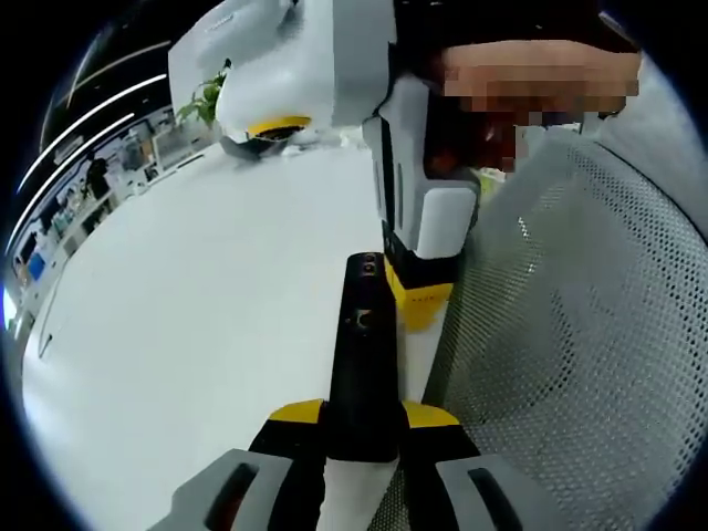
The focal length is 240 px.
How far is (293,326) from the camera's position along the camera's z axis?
0.158m

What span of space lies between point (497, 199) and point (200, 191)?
0.495 metres

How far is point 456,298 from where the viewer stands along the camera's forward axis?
179 millimetres

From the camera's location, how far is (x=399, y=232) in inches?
3.38

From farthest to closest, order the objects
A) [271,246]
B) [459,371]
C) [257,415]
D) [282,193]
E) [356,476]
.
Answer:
[282,193] > [271,246] > [459,371] > [257,415] > [356,476]

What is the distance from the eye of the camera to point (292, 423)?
0.255ft

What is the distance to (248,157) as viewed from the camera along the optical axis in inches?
15.94

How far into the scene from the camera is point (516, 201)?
0.544 feet

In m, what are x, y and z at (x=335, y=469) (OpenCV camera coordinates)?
(-0.017, 0.099, 0.096)

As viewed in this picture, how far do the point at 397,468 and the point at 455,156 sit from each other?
0.469ft

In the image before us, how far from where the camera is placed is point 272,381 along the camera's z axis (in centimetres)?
13.0

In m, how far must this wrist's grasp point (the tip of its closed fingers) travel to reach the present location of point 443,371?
0.054

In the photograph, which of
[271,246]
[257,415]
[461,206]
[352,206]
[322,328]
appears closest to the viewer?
[461,206]

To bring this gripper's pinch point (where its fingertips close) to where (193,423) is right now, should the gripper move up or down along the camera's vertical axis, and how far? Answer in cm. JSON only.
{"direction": "down", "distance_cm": 4.2}

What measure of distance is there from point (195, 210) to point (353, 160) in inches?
11.61

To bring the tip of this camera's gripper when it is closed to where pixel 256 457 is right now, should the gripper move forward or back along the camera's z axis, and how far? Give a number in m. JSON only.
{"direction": "back", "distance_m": 0.073}

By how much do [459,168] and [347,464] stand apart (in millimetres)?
143

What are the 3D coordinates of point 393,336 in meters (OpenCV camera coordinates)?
(0.016, 0.032, 0.138)

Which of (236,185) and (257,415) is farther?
(236,185)

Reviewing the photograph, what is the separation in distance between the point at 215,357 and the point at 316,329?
81 mm

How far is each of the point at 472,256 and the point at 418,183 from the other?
0.155m

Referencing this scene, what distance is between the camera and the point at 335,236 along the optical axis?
0.228 meters

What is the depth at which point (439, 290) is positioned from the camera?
3.96 inches

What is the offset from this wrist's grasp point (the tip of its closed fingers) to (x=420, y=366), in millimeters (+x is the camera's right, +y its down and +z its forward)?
(36, 1, 13)

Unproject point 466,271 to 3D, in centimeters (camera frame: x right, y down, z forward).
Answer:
(8.7, -1.1, 19.3)

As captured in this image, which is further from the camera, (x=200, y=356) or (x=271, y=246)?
(x=271, y=246)
